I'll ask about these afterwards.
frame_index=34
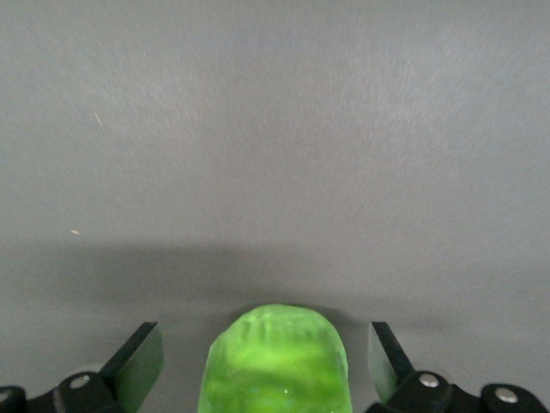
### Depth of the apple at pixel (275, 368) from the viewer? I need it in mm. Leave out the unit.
131

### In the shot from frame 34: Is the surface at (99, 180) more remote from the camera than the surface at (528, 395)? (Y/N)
Y

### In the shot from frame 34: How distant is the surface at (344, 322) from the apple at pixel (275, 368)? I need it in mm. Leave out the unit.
69

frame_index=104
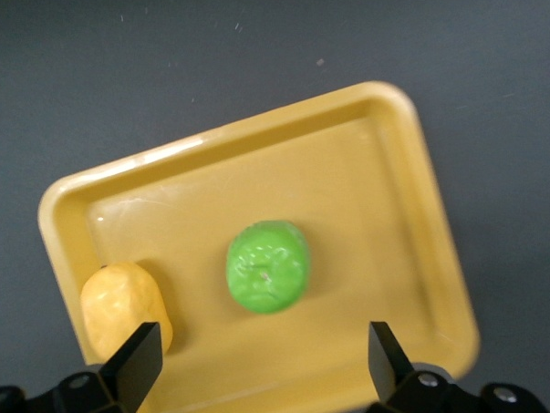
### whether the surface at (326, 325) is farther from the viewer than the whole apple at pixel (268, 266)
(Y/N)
Y

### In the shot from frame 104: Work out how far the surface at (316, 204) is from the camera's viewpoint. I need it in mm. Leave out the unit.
318

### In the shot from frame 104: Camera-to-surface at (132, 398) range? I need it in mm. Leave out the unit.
123

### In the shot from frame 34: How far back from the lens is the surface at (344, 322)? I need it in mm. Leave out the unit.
189

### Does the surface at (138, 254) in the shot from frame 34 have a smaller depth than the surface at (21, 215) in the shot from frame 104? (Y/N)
Y

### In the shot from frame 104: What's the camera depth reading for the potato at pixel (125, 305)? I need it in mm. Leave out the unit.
268

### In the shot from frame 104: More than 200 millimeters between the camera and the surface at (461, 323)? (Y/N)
Y

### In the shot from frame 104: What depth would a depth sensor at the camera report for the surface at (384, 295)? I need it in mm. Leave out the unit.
318

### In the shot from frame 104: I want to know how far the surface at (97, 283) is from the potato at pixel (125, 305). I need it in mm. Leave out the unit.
28

